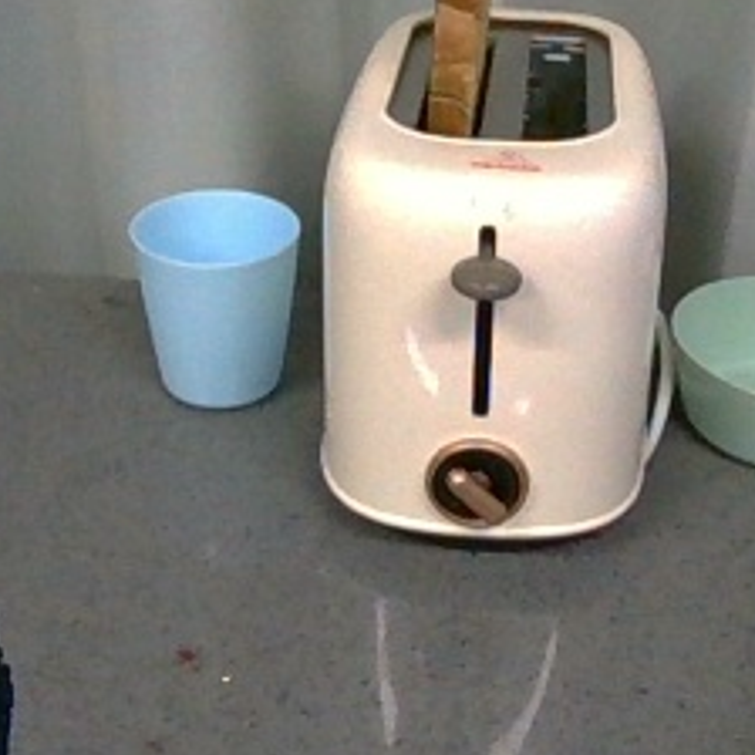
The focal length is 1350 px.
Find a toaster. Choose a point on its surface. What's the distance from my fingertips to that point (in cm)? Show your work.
Where the fingertips would meet: pixel (555, 668), depth ≈ 10.2 cm
Toaster: pixel (493, 261), depth ≈ 46.6 cm
Ahead = object depth − fingertip depth = 46.6 − 10.2 = 36.4 cm
Right of the fingertips ≈ 1.1 cm
Down from the fingertips ≈ -6.4 cm
Total distance = √(ahead² + right² + down²) = √(36.4² + 1.1² + (-6.4)²) = 37.0 cm
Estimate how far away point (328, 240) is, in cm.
50.8
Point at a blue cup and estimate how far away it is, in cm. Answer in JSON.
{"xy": [210, 315], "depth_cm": 61.9}
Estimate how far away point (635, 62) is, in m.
0.586
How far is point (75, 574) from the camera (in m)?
0.545
